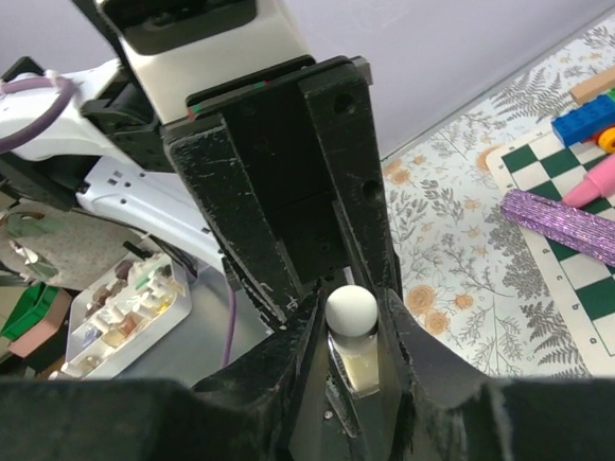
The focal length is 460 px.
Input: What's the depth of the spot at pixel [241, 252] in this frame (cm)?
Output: 16.5
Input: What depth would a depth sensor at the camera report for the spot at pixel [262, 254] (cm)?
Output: 16.6
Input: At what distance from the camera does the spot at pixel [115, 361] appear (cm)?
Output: 81.2
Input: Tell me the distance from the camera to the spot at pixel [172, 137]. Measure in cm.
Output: 15.3
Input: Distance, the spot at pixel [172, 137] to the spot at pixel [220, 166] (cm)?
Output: 1.7
